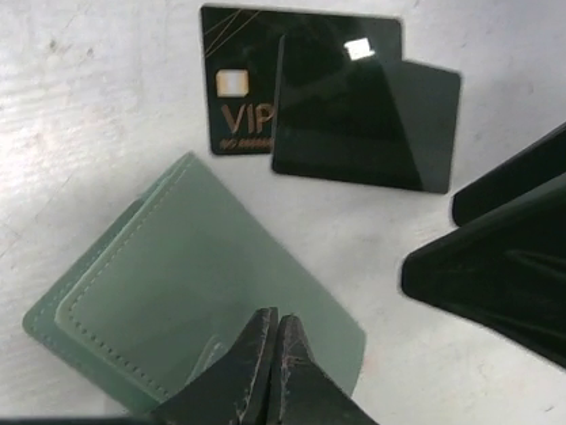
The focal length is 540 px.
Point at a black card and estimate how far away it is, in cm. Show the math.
Position in the image: (363, 118)
Opposite edges: (357, 181), (372, 54)
Span in pixels = sqrt((372 - 357)**2 + (181 - 54)**2) = 128 px
True span ~ 5.1 cm
Distance from the camera = focal length * true span / span in pixels = 540 * 5.1 / 128 = 21.5 cm
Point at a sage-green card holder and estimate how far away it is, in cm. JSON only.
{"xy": [167, 288], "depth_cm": 16.2}
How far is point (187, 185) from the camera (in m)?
0.175
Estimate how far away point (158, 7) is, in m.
0.183
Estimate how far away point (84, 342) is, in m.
0.144
